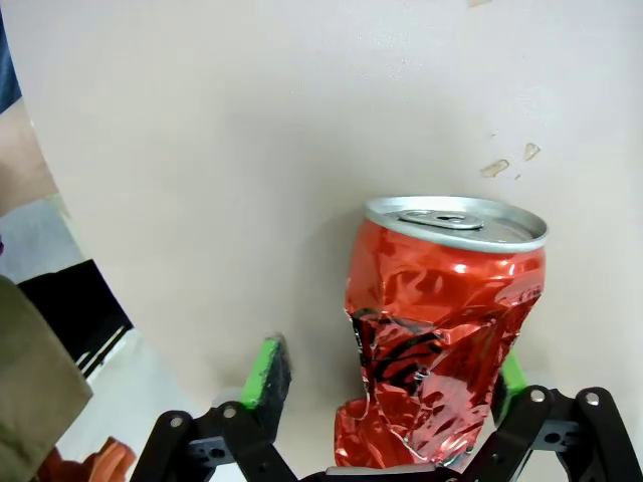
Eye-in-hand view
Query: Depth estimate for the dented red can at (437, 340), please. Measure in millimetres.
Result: Its depth is about 83 mm.
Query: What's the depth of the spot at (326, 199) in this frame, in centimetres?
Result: Close to 12.3 cm.
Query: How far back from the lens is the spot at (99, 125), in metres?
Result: Somewhere near 0.122 m.
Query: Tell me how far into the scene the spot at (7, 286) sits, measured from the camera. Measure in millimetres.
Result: Somewhere near 472 mm.
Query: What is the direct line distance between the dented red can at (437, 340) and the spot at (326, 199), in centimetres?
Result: The distance is about 6.2 cm.
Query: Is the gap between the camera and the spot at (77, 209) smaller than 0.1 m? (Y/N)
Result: N.
